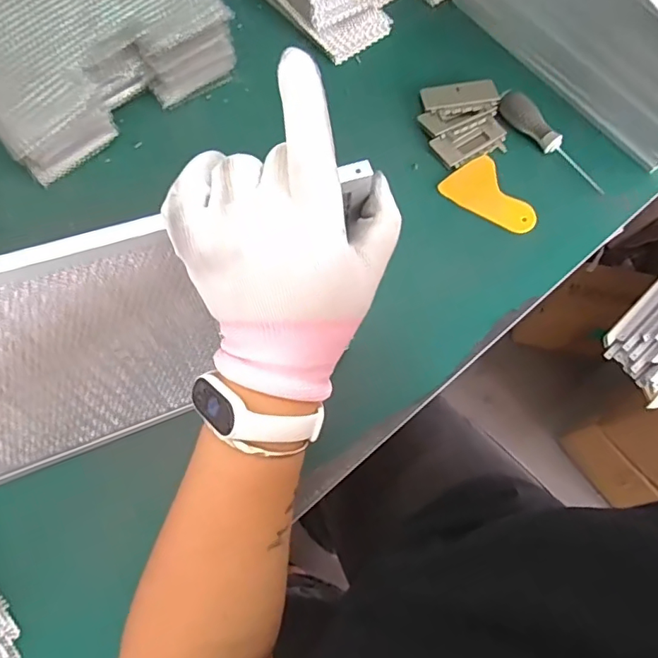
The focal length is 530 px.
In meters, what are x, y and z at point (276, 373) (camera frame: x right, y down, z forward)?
(-0.028, 0.024, 0.284)

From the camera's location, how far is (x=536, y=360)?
1.193m

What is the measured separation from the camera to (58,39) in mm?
534

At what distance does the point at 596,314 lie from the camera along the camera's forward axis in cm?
111.9

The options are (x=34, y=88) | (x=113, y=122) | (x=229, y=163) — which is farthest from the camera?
(x=113, y=122)

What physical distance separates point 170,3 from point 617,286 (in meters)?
0.988

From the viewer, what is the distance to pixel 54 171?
560 mm

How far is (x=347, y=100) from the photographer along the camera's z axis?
62.4 cm

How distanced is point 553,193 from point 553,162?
0.040m

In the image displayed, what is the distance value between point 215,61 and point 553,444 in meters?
1.057

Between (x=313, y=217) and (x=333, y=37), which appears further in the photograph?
(x=333, y=37)

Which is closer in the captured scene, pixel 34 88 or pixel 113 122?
pixel 34 88

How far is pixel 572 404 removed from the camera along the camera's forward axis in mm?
1164

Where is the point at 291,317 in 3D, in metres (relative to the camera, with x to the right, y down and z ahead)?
(-0.019, -0.006, 0.269)

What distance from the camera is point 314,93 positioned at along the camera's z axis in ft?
0.734

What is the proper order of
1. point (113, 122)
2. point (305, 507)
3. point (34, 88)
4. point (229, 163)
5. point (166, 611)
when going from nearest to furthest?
1. point (229, 163)
2. point (166, 611)
3. point (305, 507)
4. point (34, 88)
5. point (113, 122)

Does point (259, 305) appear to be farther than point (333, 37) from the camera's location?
No

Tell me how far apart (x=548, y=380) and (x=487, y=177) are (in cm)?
74.6

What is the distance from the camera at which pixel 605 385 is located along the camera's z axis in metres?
1.105

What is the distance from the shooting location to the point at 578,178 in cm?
57.7

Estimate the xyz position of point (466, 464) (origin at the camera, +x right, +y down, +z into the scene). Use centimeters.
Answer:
(16.5, 16.2, 63.1)

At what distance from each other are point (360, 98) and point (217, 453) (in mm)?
487

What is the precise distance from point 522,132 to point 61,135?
19.88 inches
